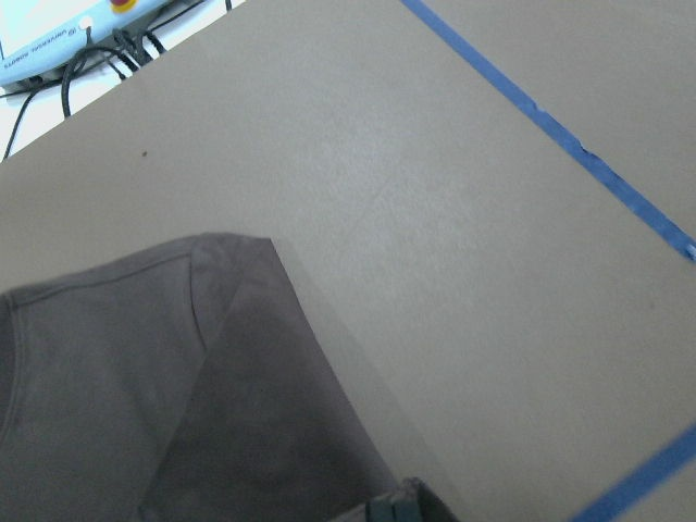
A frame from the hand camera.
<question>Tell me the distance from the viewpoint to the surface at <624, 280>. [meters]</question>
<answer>Approximately 0.249 meters</answer>
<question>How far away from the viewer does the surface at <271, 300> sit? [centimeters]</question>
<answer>Approximately 28.6 centimeters</answer>
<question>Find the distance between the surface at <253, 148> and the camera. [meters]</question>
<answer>Approximately 0.337 meters</answer>
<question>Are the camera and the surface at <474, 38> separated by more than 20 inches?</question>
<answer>No</answer>
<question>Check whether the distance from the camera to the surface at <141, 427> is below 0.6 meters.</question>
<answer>Yes</answer>
